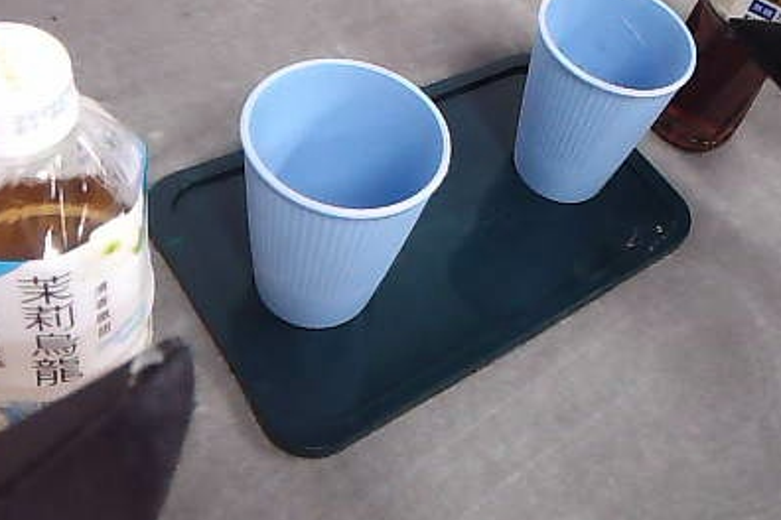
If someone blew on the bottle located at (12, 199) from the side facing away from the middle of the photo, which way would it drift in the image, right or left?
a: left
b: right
b
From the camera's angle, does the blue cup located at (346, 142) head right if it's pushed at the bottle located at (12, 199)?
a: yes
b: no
b
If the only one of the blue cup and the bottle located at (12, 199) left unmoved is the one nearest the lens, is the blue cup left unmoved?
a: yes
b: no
b
